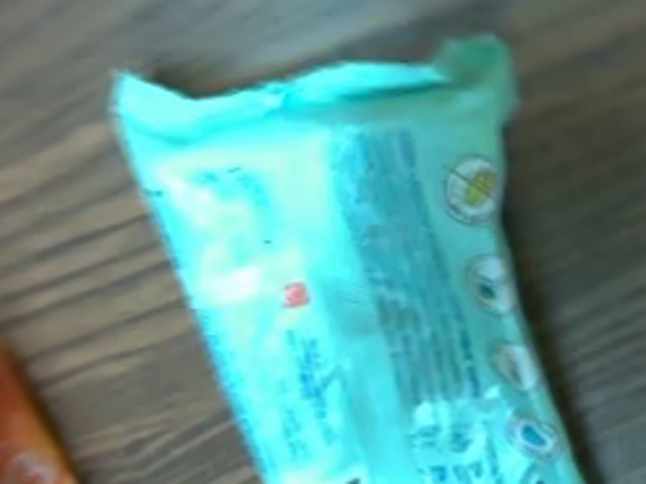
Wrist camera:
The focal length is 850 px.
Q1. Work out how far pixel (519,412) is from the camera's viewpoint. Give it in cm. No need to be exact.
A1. 18

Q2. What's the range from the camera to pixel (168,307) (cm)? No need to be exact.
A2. 21

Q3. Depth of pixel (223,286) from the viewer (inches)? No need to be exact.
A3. 7

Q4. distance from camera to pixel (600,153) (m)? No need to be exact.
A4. 0.18

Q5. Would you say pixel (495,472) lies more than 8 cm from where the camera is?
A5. Yes.

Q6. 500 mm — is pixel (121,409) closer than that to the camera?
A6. Yes.

